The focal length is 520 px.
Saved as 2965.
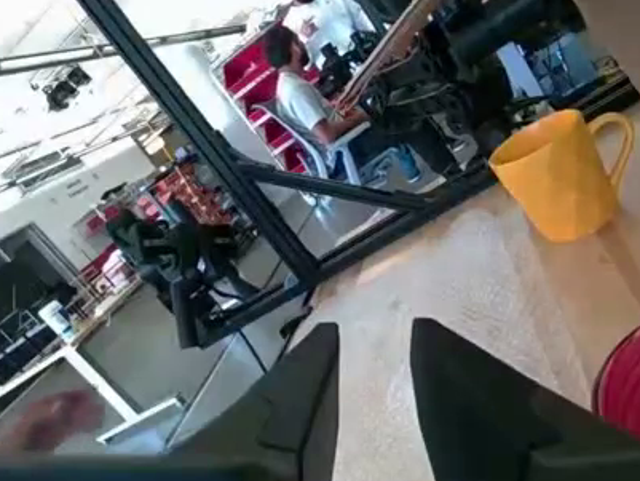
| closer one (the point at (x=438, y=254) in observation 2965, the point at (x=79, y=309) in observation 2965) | The point at (x=438, y=254) in observation 2965 |
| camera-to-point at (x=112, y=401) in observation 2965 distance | 10.7 feet |
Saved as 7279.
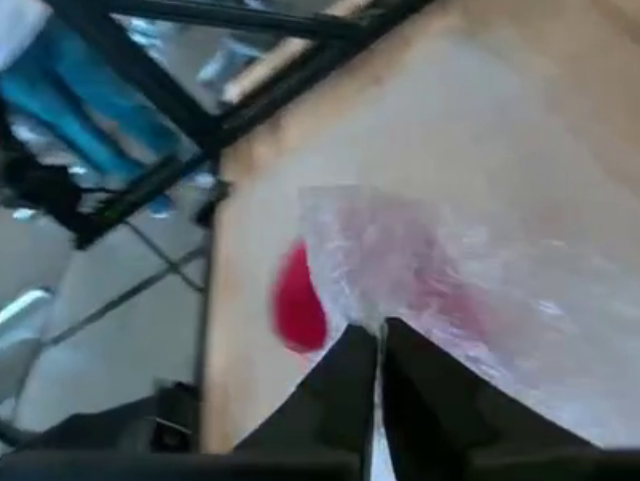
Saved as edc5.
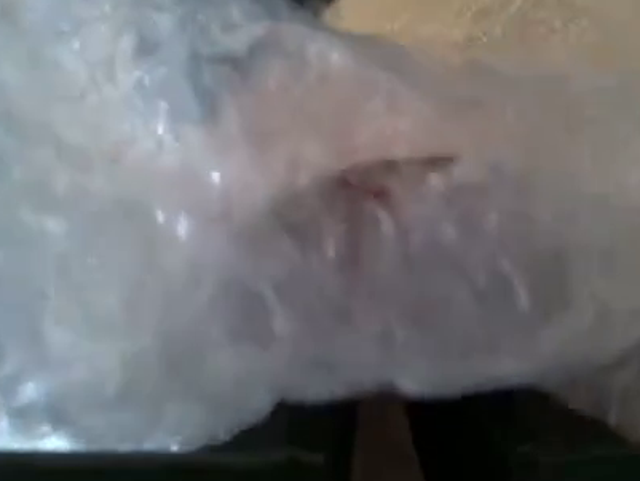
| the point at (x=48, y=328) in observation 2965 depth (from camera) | 9.9 feet |
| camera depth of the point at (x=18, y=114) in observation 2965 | 12.4 feet |
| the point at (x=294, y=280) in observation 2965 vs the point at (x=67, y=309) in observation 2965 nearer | The point at (x=294, y=280) in observation 2965 |
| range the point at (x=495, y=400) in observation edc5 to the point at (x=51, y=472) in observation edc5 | 0.2 feet |
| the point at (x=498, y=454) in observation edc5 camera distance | 0.2 feet |
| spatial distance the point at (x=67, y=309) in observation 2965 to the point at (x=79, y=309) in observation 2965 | 0.5 feet |
